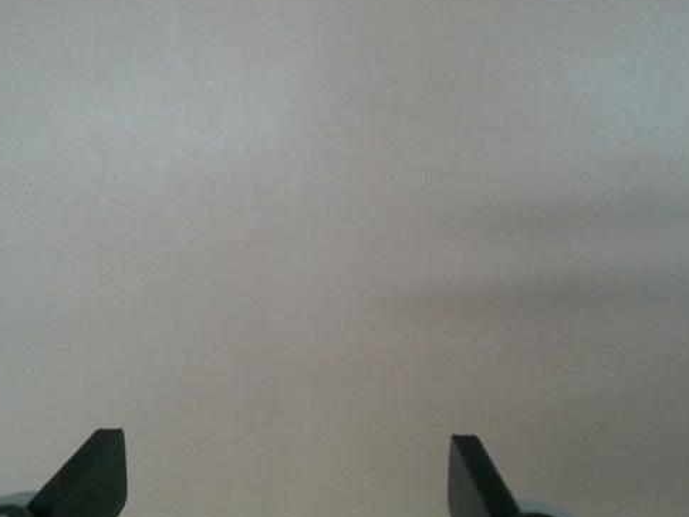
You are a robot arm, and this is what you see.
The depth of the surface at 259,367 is 643 mm.
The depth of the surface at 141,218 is 613 mm.
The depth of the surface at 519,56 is 574 mm.
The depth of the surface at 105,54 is 581 mm.
